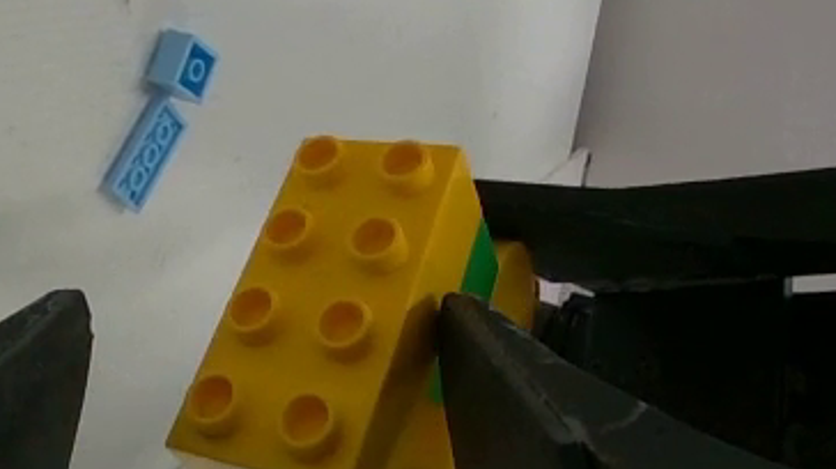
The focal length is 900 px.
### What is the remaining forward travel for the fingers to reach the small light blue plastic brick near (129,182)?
About 8.7 centimetres.

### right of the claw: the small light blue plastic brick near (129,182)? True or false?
False.

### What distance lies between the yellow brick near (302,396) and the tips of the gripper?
About 2.3 centimetres.

